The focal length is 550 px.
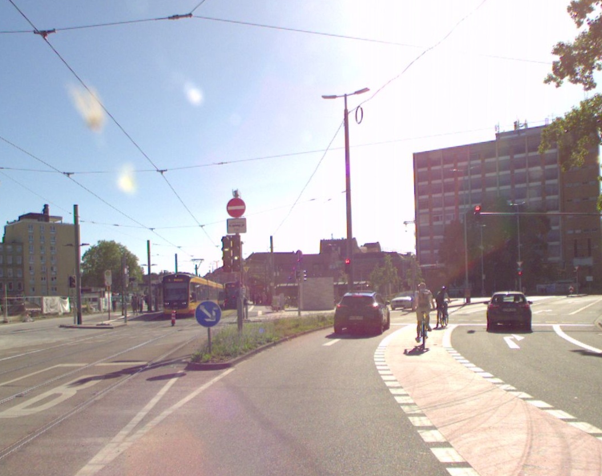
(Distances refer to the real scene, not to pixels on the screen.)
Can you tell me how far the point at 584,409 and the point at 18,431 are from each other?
7149 mm

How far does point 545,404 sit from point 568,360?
5444mm

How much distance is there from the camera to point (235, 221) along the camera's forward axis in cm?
1664

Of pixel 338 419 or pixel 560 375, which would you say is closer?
pixel 338 419

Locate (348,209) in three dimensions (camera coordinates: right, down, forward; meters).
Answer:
(2.46, -1.37, 30.26)

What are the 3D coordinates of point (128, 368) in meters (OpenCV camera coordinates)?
(-3.84, 2.86, 11.79)

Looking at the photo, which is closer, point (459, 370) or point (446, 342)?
point (459, 370)

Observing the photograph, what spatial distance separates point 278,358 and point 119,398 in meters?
5.41

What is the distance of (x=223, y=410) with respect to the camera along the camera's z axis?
7339mm

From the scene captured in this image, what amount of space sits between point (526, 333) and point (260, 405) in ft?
49.0

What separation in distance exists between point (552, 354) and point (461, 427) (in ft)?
27.8

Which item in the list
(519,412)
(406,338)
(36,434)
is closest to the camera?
(36,434)

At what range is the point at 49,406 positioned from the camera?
7.62 metres

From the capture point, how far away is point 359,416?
6.97 meters

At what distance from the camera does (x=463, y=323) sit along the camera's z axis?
25.5 meters

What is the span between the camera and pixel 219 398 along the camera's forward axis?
815 centimetres

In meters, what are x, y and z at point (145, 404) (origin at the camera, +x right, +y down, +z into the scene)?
(-2.27, 2.38, 7.68)

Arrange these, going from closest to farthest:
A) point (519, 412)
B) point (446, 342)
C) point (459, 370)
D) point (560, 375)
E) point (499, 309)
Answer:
point (519, 412)
point (560, 375)
point (459, 370)
point (446, 342)
point (499, 309)

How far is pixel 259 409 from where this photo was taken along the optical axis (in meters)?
7.34

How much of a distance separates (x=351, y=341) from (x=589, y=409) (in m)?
10.3

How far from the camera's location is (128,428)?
20.6 feet

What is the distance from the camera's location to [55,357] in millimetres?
14655

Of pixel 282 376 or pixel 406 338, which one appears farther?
pixel 406 338
